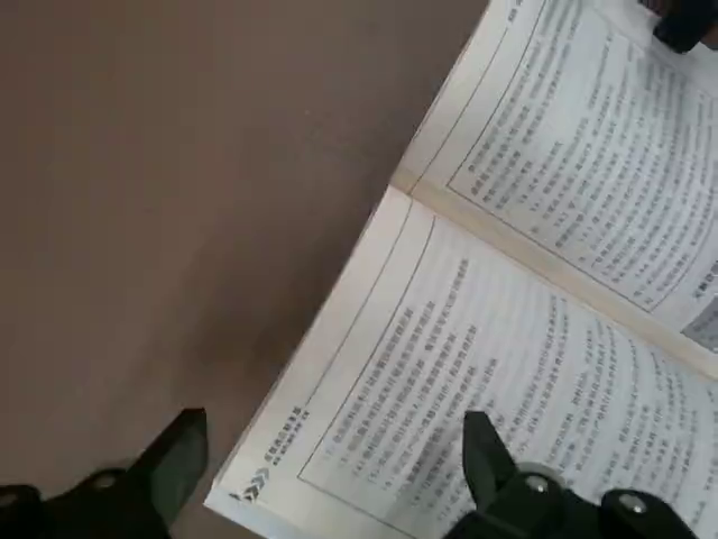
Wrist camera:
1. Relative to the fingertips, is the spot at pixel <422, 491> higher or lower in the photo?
lower
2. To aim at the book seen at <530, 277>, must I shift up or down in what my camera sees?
up
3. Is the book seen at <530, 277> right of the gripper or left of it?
right
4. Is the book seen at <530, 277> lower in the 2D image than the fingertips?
no
